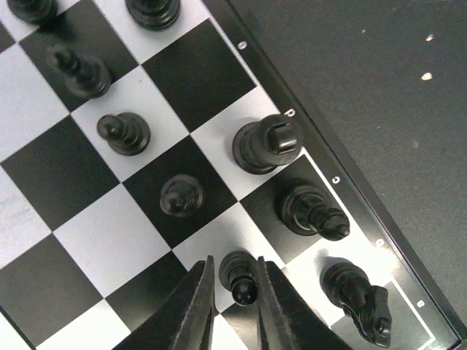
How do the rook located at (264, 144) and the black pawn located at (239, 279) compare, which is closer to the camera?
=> rook
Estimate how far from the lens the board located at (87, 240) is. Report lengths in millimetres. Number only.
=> 107
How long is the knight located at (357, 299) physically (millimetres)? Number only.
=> 31
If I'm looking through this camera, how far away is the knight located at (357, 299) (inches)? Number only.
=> 3.8
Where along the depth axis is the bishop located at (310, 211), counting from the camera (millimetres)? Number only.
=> 93
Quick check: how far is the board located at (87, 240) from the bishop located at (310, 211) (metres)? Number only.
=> 0.082
